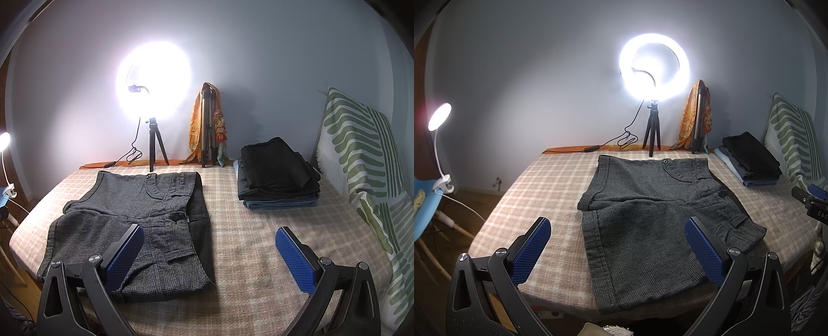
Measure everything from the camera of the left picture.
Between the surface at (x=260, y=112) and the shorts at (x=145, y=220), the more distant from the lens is the surface at (x=260, y=112).
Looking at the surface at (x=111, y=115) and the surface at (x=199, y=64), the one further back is the surface at (x=111, y=115).
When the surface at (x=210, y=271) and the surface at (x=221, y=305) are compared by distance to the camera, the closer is the surface at (x=221, y=305).
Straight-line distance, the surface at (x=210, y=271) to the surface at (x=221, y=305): 2.6 in.
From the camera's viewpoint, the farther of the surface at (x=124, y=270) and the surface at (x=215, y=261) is the surface at (x=215, y=261).
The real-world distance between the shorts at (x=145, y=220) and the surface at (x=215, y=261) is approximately 6.8 in.
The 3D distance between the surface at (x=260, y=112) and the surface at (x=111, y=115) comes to 24.8 in.
